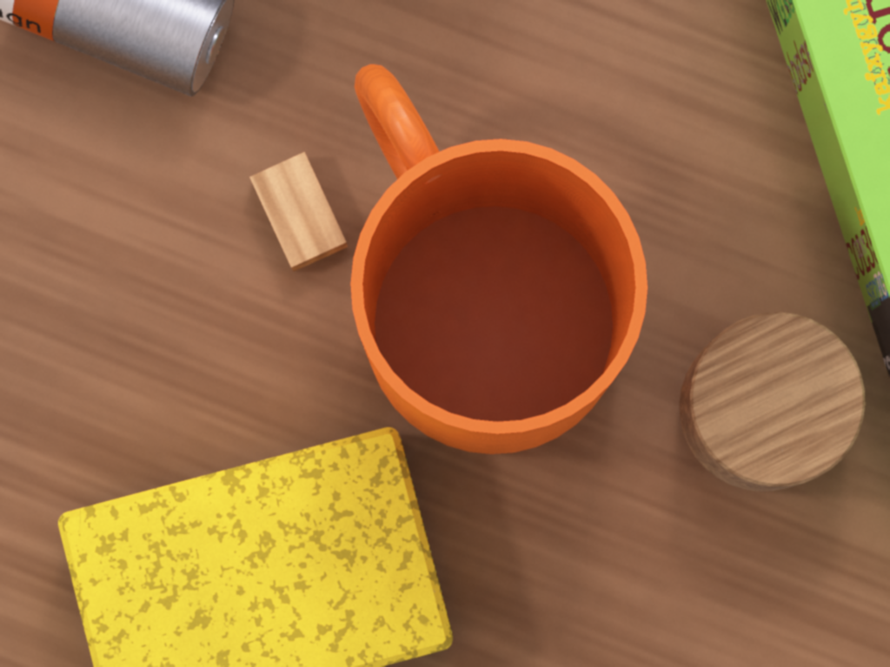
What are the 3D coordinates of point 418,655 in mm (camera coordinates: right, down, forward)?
(-7, 90, 741)

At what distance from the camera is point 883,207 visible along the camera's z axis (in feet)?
2.438

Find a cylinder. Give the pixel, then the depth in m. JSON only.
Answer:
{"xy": [772, 402], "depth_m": 0.741}

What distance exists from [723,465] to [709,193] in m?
0.090

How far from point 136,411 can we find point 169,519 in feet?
0.158

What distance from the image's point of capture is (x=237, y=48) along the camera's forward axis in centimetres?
79.0

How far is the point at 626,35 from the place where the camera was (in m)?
0.790

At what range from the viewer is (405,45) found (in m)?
0.790

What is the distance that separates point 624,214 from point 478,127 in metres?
0.118

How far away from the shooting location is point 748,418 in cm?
74.0

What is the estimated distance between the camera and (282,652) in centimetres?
74.0

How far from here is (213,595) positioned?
74.1 cm

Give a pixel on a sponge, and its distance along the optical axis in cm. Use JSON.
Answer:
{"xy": [263, 565], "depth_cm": 74.2}

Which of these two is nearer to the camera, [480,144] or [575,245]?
[480,144]

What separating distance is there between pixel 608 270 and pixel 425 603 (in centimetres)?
10.7

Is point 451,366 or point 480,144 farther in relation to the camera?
point 451,366

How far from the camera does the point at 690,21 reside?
79.0cm

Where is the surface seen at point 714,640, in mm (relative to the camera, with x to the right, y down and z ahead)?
(78, 89, 772)
